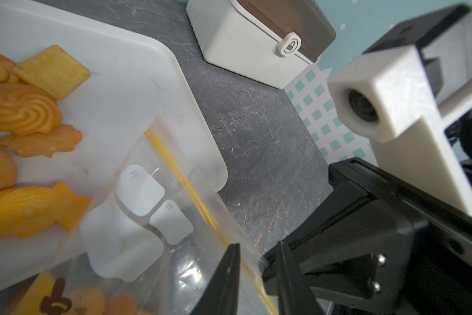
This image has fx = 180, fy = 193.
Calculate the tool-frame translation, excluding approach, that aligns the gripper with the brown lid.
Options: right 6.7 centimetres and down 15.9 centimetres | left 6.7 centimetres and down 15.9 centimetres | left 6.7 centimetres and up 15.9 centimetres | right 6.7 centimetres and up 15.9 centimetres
right 6.7 centimetres and up 15.9 centimetres
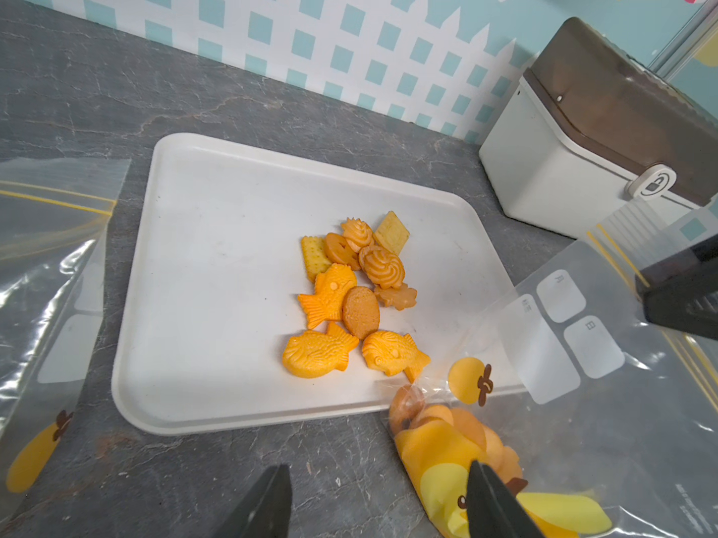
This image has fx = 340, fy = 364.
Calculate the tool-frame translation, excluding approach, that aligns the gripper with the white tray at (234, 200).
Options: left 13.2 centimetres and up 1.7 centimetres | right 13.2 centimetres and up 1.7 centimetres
left 13.2 centimetres and up 1.7 centimetres
